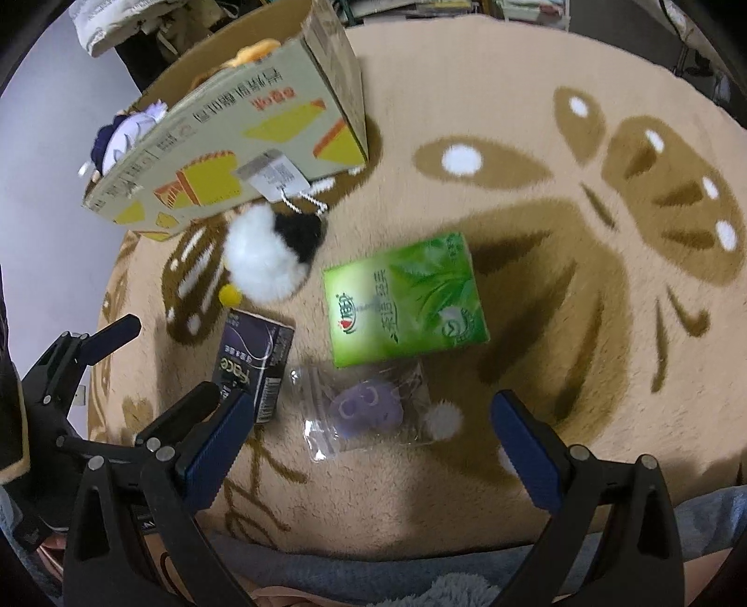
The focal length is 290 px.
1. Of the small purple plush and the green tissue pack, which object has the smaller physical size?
small purple plush
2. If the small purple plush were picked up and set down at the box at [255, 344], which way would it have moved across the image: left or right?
left
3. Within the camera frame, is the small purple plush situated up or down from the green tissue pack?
down
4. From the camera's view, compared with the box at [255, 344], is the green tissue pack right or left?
right
